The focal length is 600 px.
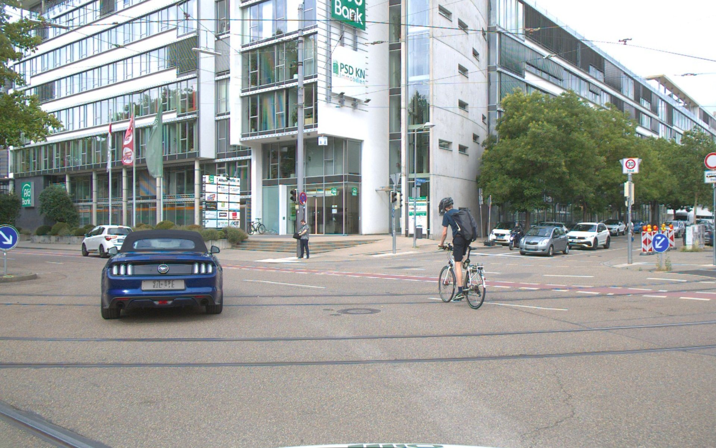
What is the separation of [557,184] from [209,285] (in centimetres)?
3718

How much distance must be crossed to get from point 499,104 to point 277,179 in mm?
19548

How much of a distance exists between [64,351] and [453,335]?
4.87 meters

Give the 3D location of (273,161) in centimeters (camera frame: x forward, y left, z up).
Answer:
(4684, 703, 438)

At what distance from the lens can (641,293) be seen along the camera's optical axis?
42.8 feet

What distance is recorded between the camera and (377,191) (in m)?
43.6

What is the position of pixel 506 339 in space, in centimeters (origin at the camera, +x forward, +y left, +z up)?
(778, -184, -147)

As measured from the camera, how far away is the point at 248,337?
8.11 m

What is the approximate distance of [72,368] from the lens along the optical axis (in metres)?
6.38

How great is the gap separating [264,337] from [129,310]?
7.05ft

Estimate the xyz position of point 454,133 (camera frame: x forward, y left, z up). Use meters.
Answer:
(42.55, -6.37, 5.88)

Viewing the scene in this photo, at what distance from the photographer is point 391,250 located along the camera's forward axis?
3356 centimetres

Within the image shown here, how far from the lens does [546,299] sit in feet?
39.7

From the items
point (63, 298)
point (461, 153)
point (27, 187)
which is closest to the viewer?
point (63, 298)

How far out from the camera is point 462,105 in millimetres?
44901

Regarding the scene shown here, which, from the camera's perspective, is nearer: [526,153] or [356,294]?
[356,294]

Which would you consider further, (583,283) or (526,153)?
(526,153)

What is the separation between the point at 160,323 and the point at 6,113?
63.6 feet

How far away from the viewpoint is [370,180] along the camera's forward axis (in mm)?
43012

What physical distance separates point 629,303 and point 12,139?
22.9m

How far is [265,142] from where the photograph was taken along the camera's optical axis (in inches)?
1787

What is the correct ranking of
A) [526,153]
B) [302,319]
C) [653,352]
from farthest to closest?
1. [526,153]
2. [302,319]
3. [653,352]

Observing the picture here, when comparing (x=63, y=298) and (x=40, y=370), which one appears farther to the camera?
(x=63, y=298)
